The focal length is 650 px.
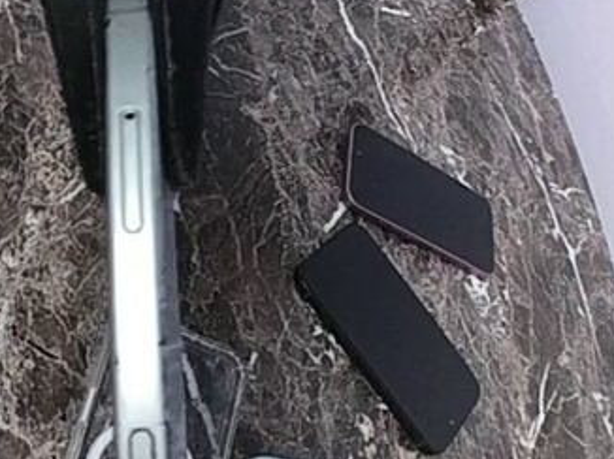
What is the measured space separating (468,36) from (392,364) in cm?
39.3

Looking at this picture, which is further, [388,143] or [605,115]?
[605,115]

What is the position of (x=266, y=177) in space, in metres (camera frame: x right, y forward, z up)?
(-0.025, 0.396, 0.032)

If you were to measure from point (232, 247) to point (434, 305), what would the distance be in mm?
157

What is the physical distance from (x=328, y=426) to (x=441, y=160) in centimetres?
24.8

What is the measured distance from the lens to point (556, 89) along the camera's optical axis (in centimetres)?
74.6

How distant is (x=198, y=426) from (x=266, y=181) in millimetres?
158

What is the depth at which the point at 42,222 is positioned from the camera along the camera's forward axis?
0.987 ft

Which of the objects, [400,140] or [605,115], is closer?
[400,140]

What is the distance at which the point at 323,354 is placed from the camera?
36.8cm

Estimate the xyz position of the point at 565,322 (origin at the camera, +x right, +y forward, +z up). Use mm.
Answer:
(227, 529, -78)

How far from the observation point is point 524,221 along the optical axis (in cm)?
55.0

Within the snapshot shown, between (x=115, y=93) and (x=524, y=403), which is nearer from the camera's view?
(x=115, y=93)

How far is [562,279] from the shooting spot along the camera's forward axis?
0.550 meters

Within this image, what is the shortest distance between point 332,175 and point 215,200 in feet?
0.315

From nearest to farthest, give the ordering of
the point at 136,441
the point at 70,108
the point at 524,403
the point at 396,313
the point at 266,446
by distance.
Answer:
the point at 136,441
the point at 70,108
the point at 266,446
the point at 396,313
the point at 524,403

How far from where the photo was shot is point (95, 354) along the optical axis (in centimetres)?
29.0

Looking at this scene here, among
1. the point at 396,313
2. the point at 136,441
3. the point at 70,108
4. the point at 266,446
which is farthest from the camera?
the point at 396,313

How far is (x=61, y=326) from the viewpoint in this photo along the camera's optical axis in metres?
0.285

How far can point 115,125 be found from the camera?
0.292 feet

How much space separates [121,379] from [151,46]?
0.166 ft

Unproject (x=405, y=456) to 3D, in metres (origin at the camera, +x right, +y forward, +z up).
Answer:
(0.063, 0.373, -0.135)

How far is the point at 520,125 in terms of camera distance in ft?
2.034
